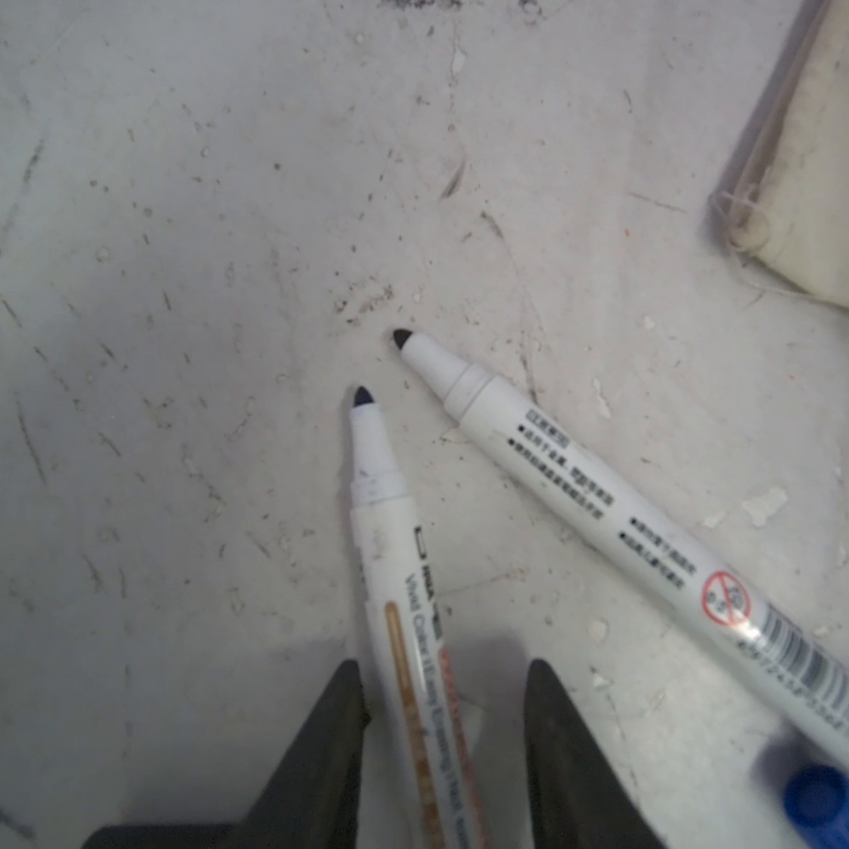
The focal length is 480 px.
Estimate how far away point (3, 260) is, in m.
0.118
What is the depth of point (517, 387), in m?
0.108
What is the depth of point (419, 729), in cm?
9.1
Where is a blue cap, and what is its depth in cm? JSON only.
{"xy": [835, 818], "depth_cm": 8.3}
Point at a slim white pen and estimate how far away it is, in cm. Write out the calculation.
Pixel: (807, 685)
Edge pixels: (647, 589), (693, 536)
Size in pixels = √((693 - 647)² + (589 - 536)²) = 70 px
Physical size ≈ 1.3 cm
Depth = focal length · physical size / size in pixels = 480 · 1.3 / 70 = 8.9 cm
